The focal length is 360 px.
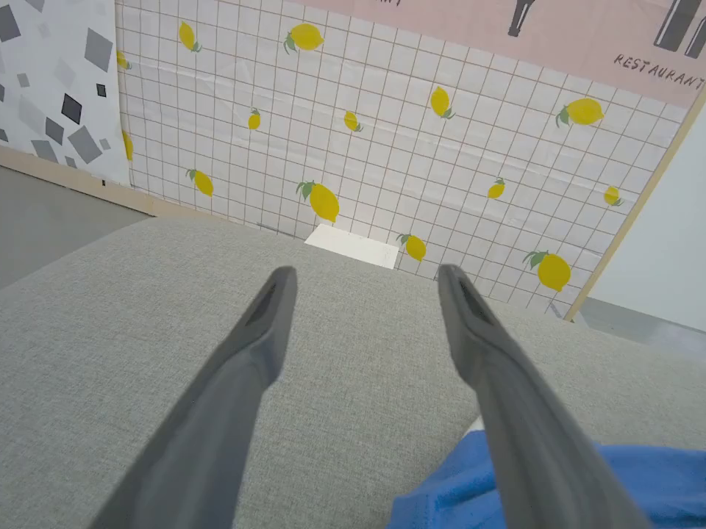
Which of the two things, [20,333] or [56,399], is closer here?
[56,399]

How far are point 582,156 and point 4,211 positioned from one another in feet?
4.750

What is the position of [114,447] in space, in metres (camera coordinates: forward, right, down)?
(0.187, -0.126, 0.097)

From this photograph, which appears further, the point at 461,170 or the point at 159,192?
the point at 159,192

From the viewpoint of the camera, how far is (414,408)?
245 mm

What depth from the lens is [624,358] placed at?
35.0 centimetres

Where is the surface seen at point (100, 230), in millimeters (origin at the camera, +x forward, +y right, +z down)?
(947, -682, -93)

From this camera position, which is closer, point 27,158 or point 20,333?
point 20,333

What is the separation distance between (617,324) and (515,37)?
88.0cm

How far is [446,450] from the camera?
0.730ft

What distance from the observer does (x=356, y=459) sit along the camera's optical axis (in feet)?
0.682

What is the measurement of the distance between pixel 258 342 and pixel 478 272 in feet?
2.914

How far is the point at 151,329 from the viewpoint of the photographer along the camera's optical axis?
0.850 ft

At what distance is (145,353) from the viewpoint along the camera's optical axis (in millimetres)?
241

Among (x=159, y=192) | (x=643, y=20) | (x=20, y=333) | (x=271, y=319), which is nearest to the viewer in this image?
(x=271, y=319)

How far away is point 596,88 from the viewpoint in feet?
2.181

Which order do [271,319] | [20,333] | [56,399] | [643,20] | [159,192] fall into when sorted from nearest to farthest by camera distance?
[271,319] < [56,399] < [20,333] < [643,20] < [159,192]

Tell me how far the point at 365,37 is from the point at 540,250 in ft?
2.016

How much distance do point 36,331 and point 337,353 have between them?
211 millimetres

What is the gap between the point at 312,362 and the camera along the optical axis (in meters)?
0.261

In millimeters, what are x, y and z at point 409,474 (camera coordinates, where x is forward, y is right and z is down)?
(206, 32, 120)

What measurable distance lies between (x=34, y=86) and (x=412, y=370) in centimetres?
126.3

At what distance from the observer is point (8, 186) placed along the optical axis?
3.412 feet
